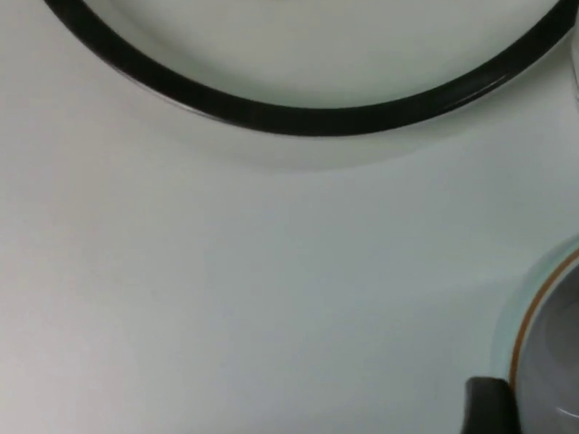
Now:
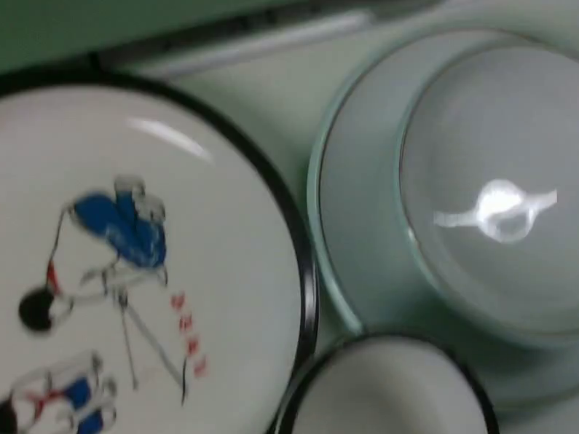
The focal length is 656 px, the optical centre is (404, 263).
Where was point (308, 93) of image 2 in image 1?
out of view
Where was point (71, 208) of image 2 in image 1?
out of view
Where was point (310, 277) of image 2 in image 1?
out of view
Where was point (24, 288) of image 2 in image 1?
out of view
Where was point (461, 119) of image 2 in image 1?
out of view
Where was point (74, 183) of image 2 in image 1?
out of view
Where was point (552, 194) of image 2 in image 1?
out of view
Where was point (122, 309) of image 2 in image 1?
out of view
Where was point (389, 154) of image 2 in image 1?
out of view
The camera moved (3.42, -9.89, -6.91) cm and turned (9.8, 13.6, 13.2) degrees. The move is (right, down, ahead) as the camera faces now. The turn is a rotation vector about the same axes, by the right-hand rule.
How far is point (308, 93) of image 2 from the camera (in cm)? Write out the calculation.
In image 1: out of view, so can't triangulate
Depth by eye ≈ 31.7 cm
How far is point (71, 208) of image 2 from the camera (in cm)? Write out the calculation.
In image 1: out of view, so can't triangulate
Depth by eye ≈ 27.5 cm
